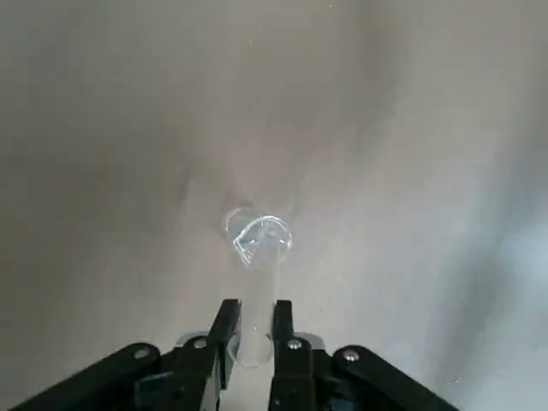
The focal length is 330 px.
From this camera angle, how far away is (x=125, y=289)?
307 mm

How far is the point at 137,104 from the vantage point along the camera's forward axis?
0.904 ft

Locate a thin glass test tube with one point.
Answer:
[256,282]

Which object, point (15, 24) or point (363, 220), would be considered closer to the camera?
point (15, 24)

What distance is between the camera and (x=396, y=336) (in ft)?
1.533

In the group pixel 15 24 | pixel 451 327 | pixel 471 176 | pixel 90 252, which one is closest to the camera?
pixel 15 24

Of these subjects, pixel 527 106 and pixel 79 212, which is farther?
pixel 527 106

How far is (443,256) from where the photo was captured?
18.38 inches

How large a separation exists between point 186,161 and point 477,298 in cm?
49.1

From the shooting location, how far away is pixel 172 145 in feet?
0.964

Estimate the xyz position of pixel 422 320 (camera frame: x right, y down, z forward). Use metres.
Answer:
(0.215, 0.161, 0.482)

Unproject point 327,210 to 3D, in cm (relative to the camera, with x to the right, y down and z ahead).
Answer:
(5.8, 0.0, 37.3)

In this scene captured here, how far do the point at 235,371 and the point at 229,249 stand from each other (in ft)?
0.488

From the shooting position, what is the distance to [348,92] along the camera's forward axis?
13.74 inches

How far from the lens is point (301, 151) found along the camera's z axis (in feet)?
1.129

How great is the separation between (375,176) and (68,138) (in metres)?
0.309

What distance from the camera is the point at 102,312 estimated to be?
0.303 m

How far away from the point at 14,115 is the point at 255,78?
19.4 cm
